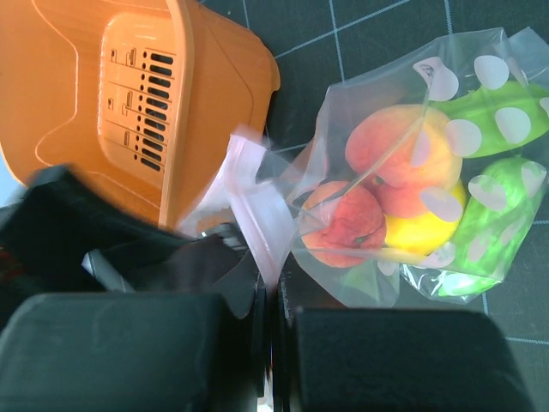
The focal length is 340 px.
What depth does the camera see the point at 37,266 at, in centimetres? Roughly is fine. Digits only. 15
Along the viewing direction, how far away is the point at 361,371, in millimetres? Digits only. 30
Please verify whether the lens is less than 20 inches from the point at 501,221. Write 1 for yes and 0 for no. 1
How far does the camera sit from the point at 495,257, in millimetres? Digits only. 280
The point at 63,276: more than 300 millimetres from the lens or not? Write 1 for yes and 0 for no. 0
